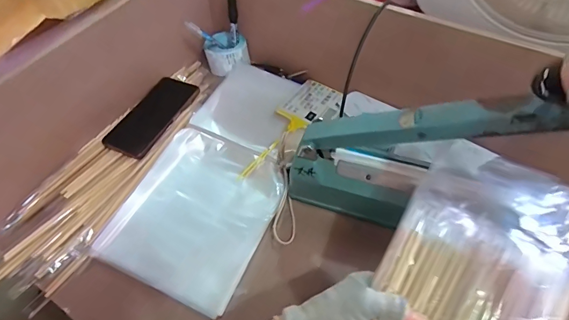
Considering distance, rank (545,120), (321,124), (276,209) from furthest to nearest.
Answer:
(276,209), (321,124), (545,120)

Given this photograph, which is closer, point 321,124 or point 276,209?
point 321,124

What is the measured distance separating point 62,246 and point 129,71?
0.277 m

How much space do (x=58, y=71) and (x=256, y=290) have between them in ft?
1.241

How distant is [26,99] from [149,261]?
25.8cm

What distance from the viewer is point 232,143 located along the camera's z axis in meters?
0.563

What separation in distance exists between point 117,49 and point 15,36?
0.376m

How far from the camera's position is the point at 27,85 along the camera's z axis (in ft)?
1.485

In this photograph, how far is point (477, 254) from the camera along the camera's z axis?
1.038ft

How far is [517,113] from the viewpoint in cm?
29.3

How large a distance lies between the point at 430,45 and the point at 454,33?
4.3 cm

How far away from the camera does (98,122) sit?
577mm

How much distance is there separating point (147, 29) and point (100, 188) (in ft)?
0.827

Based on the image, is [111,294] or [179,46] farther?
[179,46]

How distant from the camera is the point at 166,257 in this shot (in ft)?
1.617

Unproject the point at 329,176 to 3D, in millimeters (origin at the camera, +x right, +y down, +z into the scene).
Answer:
(57, 22, 455)

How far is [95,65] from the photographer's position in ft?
1.722

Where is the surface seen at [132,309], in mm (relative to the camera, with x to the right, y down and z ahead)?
(-186, 183, 443)

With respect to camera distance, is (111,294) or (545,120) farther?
(111,294)

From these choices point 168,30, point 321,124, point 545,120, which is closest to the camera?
point 545,120

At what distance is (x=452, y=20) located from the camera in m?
0.516

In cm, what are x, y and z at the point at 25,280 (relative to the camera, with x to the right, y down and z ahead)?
(-32.6, 15.2, 46.0)

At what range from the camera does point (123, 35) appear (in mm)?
540
